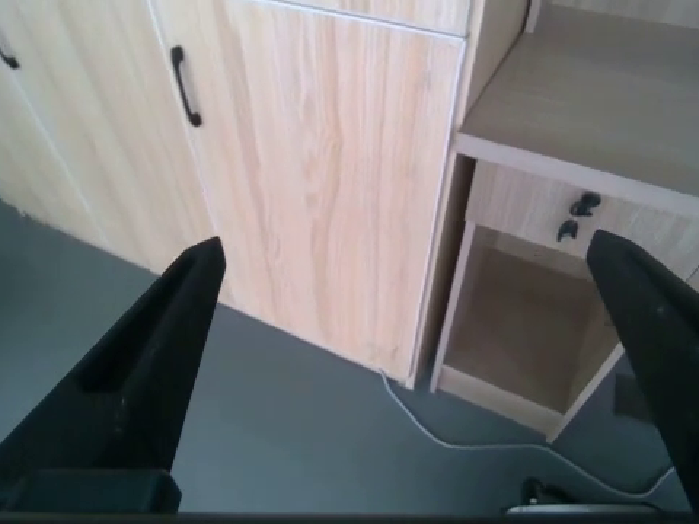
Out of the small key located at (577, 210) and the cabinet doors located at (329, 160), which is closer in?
The small key.

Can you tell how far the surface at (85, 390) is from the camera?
Around 8.1 centimeters.

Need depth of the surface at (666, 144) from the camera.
Around 55.9 centimeters.

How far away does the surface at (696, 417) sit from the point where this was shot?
Around 8.3 centimeters.

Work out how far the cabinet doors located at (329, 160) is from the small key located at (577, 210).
Around 33.7 centimeters.

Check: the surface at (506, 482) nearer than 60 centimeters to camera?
No.

